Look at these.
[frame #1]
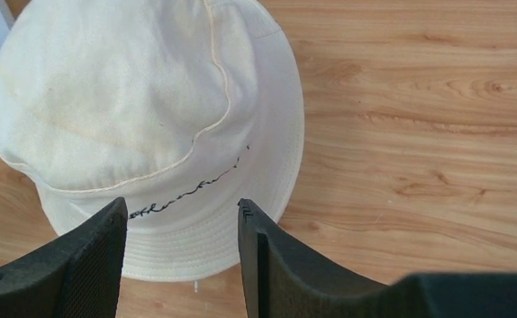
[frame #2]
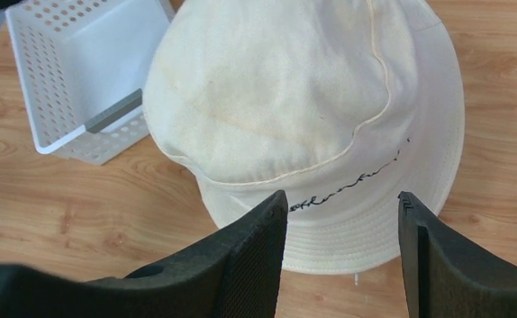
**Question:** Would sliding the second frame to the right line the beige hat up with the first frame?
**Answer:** No

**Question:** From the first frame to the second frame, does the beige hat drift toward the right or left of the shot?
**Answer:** Right

